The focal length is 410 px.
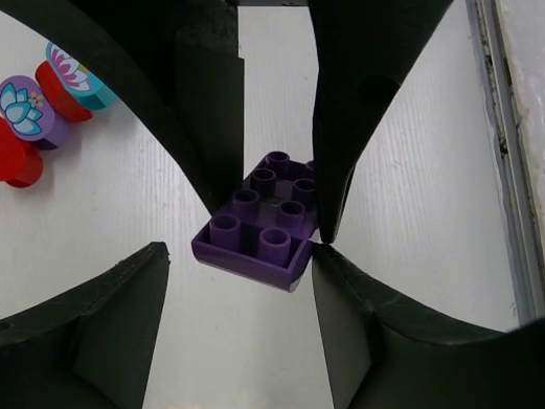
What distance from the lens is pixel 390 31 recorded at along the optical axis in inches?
2.67

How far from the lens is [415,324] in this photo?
0.075 m

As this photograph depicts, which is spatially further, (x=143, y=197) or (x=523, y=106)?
(x=523, y=106)

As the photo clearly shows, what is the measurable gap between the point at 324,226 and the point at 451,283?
298 millimetres

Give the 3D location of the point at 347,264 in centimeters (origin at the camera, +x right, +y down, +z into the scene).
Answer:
(2.1, 1.7, 11.8)

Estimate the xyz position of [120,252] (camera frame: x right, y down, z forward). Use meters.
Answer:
(-0.139, 0.044, 0.367)

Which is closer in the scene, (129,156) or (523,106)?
(129,156)

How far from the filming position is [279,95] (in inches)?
15.88

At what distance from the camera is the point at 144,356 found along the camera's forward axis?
0.119 m

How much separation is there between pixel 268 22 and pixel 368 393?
40.4 centimetres

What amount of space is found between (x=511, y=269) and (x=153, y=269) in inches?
14.71

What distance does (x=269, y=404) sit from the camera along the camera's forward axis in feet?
1.167

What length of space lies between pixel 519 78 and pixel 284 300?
326 millimetres

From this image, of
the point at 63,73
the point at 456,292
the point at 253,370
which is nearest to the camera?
the point at 63,73

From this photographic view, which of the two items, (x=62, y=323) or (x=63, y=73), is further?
(x=63, y=73)

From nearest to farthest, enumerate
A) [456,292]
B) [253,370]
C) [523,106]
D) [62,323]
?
[62,323], [253,370], [456,292], [523,106]

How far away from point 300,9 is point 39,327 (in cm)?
41.8

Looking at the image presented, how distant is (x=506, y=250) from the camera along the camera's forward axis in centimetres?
39.5

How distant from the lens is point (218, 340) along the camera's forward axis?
1.185ft

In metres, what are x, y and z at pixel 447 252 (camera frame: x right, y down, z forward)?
(0.163, 0.045, 0.390)

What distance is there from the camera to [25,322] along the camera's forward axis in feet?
0.250

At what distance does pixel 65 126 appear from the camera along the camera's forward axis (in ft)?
1.176

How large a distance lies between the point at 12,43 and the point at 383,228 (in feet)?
1.333
